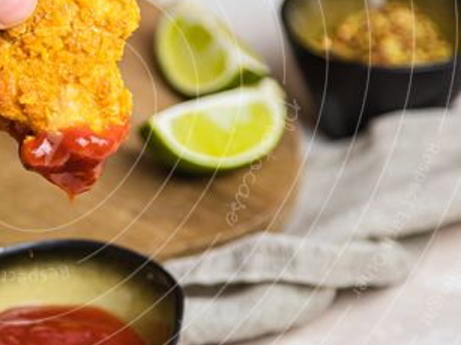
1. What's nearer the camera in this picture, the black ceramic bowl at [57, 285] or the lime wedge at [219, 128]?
Pretty sure it's the black ceramic bowl.
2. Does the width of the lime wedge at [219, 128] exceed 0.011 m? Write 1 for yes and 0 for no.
1
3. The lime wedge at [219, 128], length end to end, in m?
I'd say 0.051 m.
